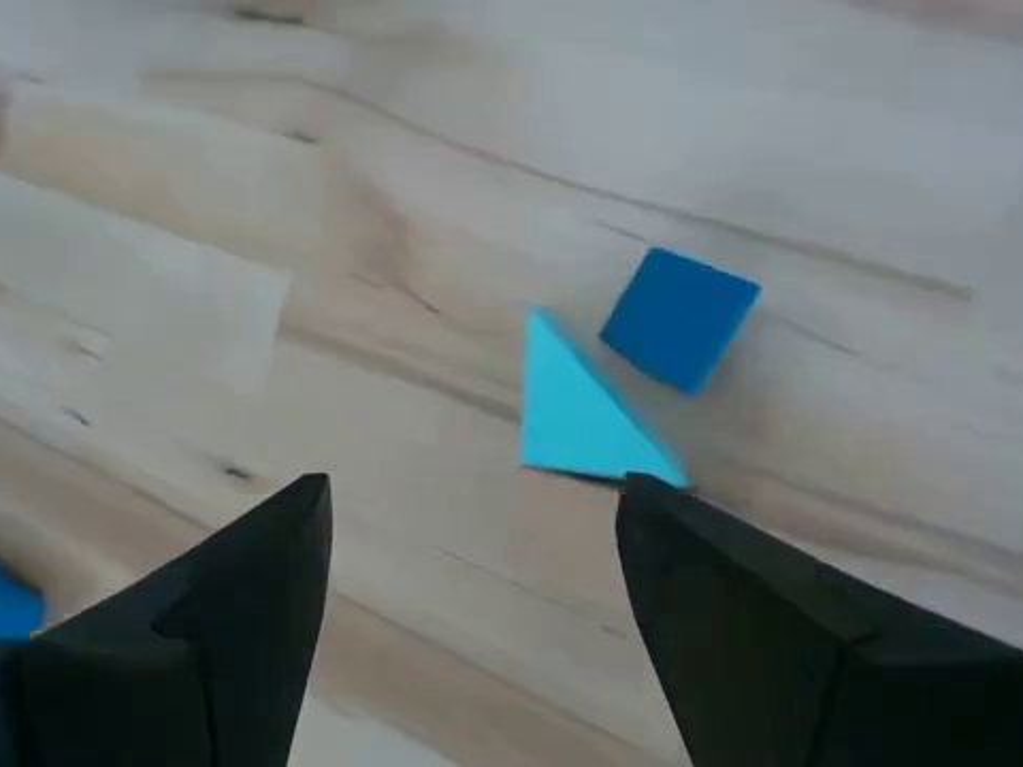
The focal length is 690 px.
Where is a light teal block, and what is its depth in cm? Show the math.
Pixel: (582, 435)
Opposite edges: (531, 466), (614, 393)
Apparent span = √((614 - 531)² + (466 - 393)²) = 111 px
Physical span ≈ 2.8 cm
Distance from the camera = focal length × physical span / apparent span = 690 × 2.8 / 111 = 17.4 cm
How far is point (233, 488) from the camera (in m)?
0.25
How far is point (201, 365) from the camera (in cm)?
25.3
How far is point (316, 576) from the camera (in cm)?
9.3
